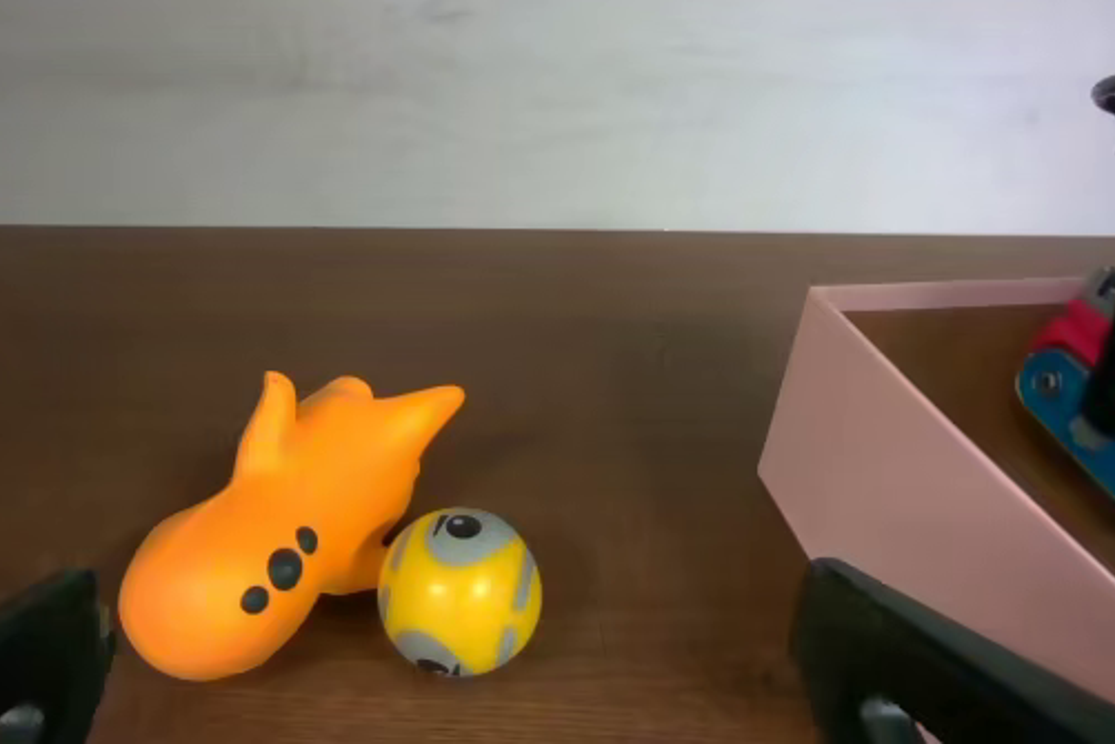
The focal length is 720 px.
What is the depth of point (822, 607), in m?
0.089
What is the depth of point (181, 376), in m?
0.430
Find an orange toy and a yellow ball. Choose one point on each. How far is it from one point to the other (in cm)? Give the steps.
Orange toy: pixel (274, 545), depth ~ 24.9 cm
Yellow ball: pixel (458, 587), depth ~ 23.5 cm
Difference across the image ~ 6.4 cm
Depth difference = 24.9 - 23.5 = 1.4 cm
Total distance = sqrt(difference across the image**2 + depth difference**2) = sqrt(6.4**2 + 1.4**2) = 6.6 cm
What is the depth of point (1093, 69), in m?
0.531
